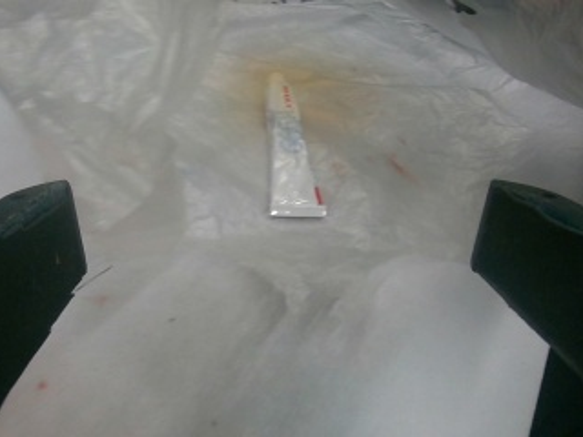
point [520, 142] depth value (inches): 13
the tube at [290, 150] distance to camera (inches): 10
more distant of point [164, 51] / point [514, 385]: point [164, 51]
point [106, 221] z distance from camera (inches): 8
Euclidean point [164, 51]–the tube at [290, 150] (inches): 6
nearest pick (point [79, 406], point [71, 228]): point [71, 228]
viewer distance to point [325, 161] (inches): 11
